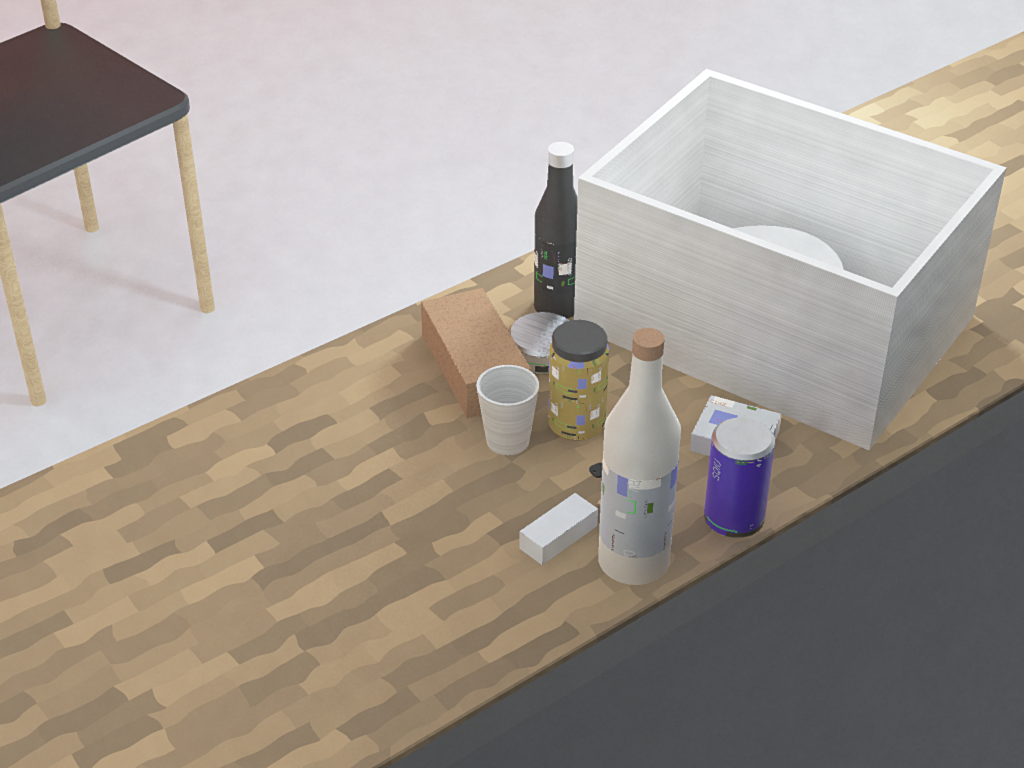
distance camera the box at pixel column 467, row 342 6.6 ft
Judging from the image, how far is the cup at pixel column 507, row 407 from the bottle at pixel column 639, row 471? 0.8 ft
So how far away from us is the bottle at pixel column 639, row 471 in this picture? 5.5 ft
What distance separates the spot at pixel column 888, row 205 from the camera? 6.9 ft
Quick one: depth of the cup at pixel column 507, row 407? 6.2 ft
